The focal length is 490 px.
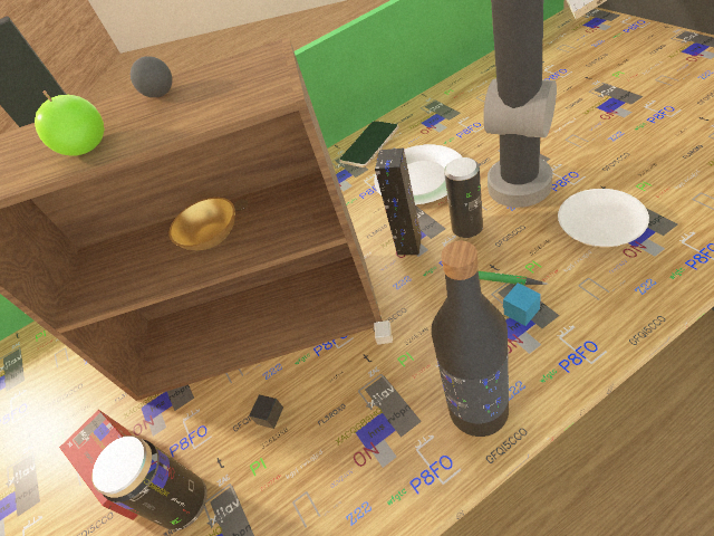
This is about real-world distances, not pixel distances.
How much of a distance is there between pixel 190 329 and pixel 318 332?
0.233m

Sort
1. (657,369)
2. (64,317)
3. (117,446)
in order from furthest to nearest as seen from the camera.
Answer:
(657,369) > (64,317) > (117,446)

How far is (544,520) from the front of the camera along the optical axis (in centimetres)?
120.4

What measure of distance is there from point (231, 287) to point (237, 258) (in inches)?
9.09

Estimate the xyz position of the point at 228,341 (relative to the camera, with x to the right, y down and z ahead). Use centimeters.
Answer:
(-20.9, 11.9, 79.6)

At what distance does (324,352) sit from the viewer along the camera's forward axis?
0.748 metres

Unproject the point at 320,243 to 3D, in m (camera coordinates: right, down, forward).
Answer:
(-0.045, -0.030, 0.614)

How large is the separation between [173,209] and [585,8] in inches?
33.68

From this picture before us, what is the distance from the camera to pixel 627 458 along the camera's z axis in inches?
49.20

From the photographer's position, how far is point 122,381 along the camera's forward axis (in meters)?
0.736

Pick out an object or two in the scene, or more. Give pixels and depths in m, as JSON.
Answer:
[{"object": "bottle", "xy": [471, 346], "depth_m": 0.467}, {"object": "bowl", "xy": [602, 217], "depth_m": 0.784}, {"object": "phone", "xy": [368, 144], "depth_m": 1.060}]

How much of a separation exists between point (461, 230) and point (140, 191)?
0.495 m

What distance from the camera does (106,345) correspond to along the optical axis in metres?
0.725

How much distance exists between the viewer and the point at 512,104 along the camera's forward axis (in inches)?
28.36

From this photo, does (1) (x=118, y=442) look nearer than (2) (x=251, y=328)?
Yes

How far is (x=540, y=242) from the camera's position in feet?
2.579

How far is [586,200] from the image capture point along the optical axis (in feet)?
2.630

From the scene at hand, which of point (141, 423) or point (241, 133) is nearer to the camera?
point (241, 133)
